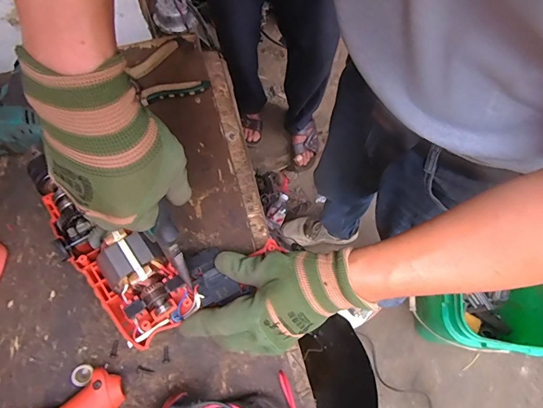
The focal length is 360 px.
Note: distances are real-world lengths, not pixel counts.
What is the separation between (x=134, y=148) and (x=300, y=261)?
17.8cm

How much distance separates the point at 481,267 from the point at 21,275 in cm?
46.9

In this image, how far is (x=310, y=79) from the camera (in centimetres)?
105.1

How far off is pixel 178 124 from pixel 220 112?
0.064m

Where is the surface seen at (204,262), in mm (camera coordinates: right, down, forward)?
(-71, 62, 384)

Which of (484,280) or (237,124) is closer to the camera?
(484,280)

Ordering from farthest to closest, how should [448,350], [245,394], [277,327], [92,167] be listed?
[448,350] → [245,394] → [277,327] → [92,167]

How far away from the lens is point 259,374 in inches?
14.71

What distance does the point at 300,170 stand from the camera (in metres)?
1.403

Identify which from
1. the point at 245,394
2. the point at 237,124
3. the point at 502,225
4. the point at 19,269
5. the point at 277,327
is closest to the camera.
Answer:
the point at 502,225

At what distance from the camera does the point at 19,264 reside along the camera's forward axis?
41.9 centimetres

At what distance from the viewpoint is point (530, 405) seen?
3.612ft

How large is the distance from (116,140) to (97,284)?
0.628ft

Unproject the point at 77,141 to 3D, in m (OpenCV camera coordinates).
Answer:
(-0.126, -0.041, 0.239)

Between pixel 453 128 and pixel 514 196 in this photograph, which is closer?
pixel 514 196

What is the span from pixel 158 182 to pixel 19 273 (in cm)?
26.1

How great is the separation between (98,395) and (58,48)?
0.301 metres

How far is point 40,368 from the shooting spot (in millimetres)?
373

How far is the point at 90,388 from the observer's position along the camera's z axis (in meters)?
0.344

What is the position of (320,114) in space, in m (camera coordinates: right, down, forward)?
(0.195, -0.350, 1.404)

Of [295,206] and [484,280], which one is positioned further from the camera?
[295,206]

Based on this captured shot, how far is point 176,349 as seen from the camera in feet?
1.252

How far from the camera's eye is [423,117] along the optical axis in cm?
38.2
